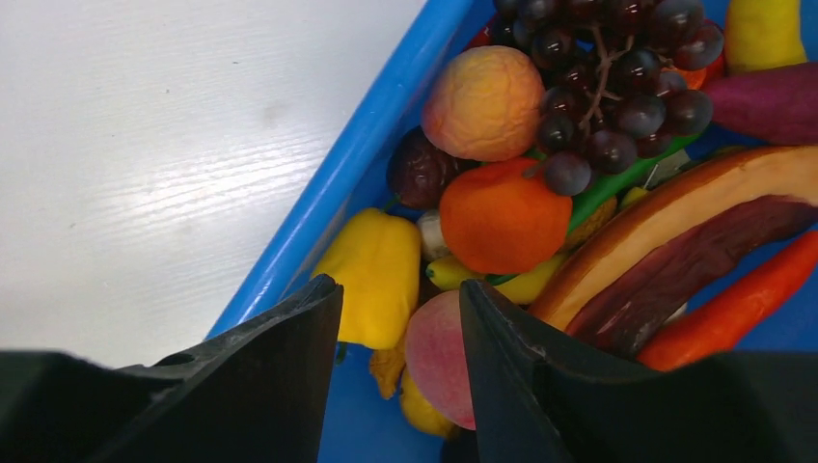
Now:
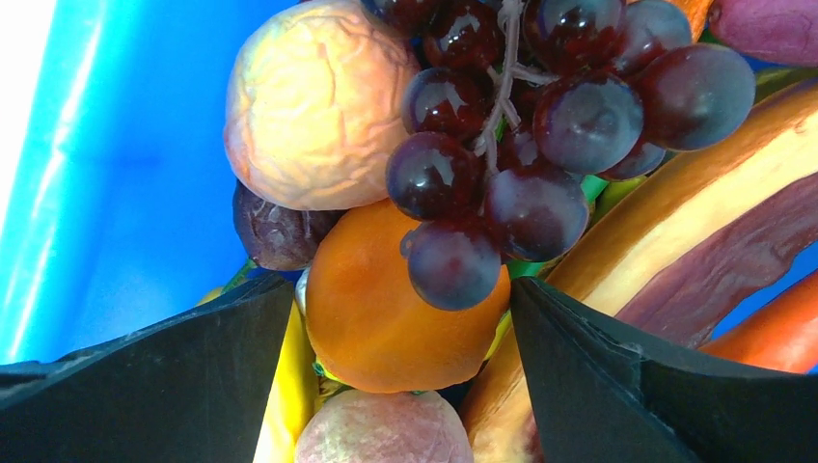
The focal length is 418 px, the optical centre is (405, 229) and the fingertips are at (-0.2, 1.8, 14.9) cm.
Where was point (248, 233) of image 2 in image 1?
[404, 175]
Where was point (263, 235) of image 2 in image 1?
[413, 178]
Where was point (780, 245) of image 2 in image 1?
[732, 248]
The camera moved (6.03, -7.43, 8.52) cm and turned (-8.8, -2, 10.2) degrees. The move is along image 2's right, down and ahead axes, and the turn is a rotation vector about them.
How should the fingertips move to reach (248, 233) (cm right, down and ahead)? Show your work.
Same point in image 1: (404, 175)
Lens distortion: small
With the camera's turn undone = (404, 175) rotated by (8.8, 2, -10.2) degrees = (403, 108)
Parallax in x = 403 − 248 = 155 px
Pixels from centre = 403 − 405 = -2 px
Depth = (focal length × move right − pixels from centre × move ahead) ÷ parallax = (418 × 6.03 − (-2) × 8.52) ÷ 155 = (2520.54 − (-17.04)) ÷ 155 = 2537.58 ÷ 155 = 16.4 cm
Right of the camera = (x − centre x) × depth ÷ focal length = (248 − 405) × 16.4 ÷ 418 = -6.2 cm
Down from the camera = (y − centre y) × depth ÷ focal length = (233 − 229) × 16.4 ÷ 418 = 0.2 cm
From the fingertips = (right, down, depth) − fingertips = (-6.2, 0.2, 16.4) − (-0.2, 1.8, 14.9) = (-6.0, -1.6, 1.5) cm
Between the fingers? no
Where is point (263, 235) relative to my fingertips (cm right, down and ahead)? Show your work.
Same point in image 1: (413, 178)
Lens distortion: small
With the camera's turn undone = (413, 178) rotated by (8.8, 2, -10.2) degrees = (413, 109)
Parallax in x = 413 − 263 = 150 px
Pixels from centre = 413 − 405 = 8 px
Depth = (focal length × move right − pixels from centre × move ahead) ÷ parallax = (418 × 6.03 − 8 × 8.52) ÷ 150 = (2520.54 − 68.16) ÷ 150 = 2452.38 ÷ 150 = 16.3 cm
Right of the camera = (x − centre x) × depth ÷ focal length = (263 − 405) × 16.3 ÷ 418 = -5.5 cm
Down from the camera = (y − centre y) × depth ÷ focal length = (235 − 229) × 16.3 ÷ 418 = 0.2 cm
From the fingertips = (right, down, depth) − fingertips = (-5.5, 0.2, 16.3) − (-0.2, 1.8, 14.9) = (-5.3, -1.6, 1.4) cm
Between the fingers? no
